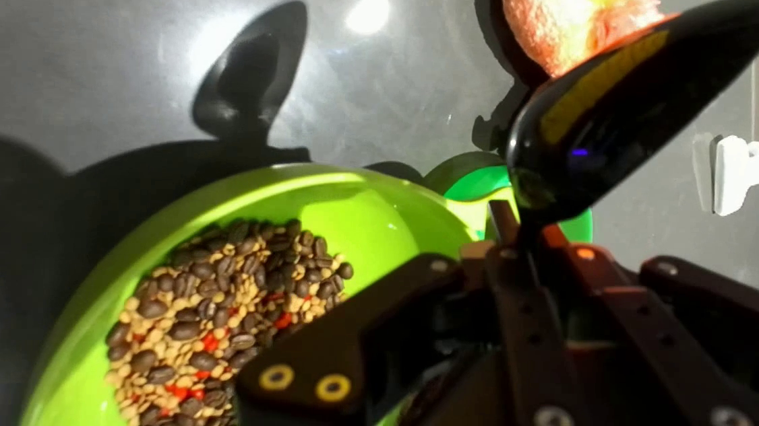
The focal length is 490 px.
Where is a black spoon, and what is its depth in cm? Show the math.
Position in the image: (634, 103)
Edges: (607, 51), (676, 135)
Apparent size = sqrt((676 - 607)^2 + (135 - 51)^2) = 109 px
Physical size: about 2.6 cm
Depth = focal length * physical size / apparent size = 490 * 2.6 / 109 = 11.7 cm
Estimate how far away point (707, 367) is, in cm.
8.0
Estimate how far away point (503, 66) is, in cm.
31.8
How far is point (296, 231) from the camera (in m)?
0.24
